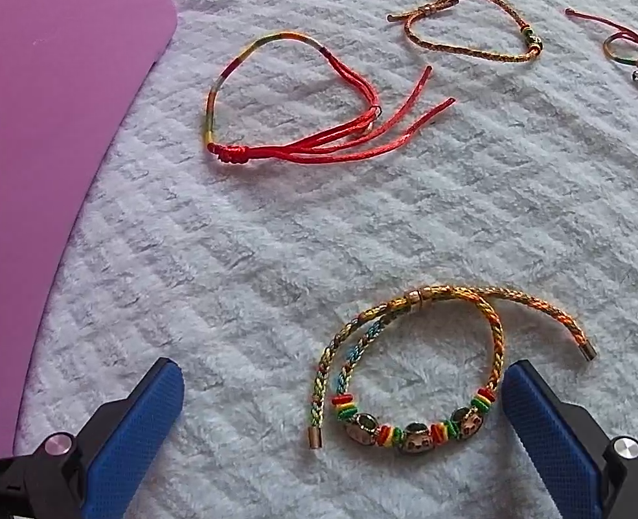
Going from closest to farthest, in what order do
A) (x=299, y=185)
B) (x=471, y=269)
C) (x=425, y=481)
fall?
(x=425, y=481)
(x=471, y=269)
(x=299, y=185)

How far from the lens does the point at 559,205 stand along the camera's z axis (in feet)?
0.413

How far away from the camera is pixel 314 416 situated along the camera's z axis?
0.354ft

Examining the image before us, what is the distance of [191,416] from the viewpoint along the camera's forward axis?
114 mm

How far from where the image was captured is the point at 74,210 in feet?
0.483

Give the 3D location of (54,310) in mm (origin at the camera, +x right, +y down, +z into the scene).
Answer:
(-108, 21, 136)

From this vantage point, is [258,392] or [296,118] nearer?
[258,392]

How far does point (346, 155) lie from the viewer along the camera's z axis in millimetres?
139

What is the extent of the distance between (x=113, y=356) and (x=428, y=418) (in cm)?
10.7

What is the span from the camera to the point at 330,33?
18.1 cm

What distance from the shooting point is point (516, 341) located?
11.0 centimetres

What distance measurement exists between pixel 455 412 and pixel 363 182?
84mm

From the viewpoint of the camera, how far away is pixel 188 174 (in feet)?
0.502

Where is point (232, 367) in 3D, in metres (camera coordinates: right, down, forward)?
(-0.027, 0.034, 0.119)

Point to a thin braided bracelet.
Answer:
[473,25]

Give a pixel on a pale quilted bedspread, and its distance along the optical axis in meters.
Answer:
(473,194), 0.133 meters

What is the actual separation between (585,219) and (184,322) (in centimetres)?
14.7

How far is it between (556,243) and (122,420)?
143 mm

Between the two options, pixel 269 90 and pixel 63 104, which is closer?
pixel 63 104

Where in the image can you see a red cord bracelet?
(305, 103)
